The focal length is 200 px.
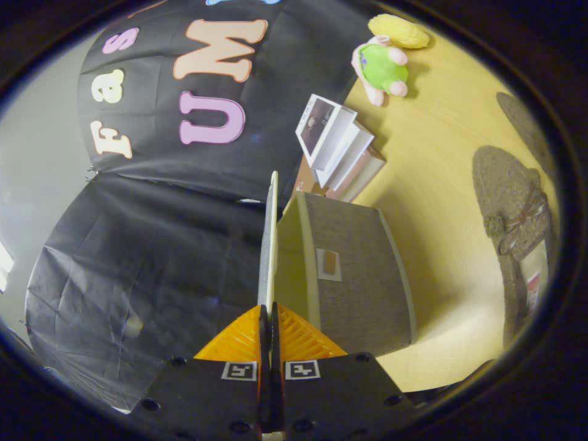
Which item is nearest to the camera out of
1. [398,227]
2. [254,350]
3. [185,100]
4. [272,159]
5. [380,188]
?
[254,350]

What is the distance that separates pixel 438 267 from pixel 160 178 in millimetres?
1323

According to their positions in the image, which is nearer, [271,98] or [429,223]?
[429,223]

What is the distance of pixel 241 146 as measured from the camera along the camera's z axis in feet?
2.91

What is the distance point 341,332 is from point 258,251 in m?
0.78

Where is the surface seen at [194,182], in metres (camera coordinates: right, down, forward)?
(-0.571, -0.263, 1.048)

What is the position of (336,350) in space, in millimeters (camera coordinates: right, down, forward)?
(24, 74, 80)

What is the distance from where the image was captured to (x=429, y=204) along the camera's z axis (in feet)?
0.85

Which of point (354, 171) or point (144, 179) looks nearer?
point (354, 171)

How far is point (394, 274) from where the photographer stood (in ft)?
0.83

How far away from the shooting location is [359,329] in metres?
0.17

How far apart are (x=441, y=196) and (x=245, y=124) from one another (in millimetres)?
824

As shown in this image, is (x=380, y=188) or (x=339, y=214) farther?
(x=380, y=188)

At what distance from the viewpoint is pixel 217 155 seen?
92.0 centimetres

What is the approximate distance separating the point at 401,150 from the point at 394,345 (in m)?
0.36

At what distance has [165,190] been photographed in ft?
3.17

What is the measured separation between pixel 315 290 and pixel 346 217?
0.14 m

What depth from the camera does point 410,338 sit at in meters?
0.19

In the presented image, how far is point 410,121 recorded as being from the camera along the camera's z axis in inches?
11.36

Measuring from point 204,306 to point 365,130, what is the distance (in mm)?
842

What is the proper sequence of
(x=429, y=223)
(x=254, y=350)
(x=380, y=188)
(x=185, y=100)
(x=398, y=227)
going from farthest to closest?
(x=185, y=100), (x=380, y=188), (x=398, y=227), (x=429, y=223), (x=254, y=350)

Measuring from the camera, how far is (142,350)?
44.0 centimetres

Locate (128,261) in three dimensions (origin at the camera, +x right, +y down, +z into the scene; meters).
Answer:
(-0.738, 0.209, 0.663)
